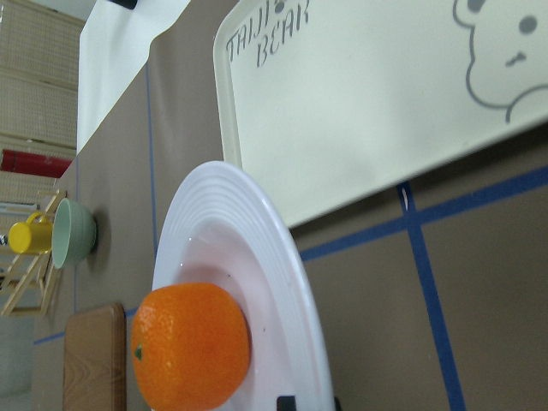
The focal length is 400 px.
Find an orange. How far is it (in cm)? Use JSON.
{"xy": [191, 346], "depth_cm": 18.5}
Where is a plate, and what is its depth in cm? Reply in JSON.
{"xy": [225, 237], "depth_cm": 20.5}
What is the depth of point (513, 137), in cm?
22.9
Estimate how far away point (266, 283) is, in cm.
18.0
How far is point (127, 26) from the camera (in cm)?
110.2
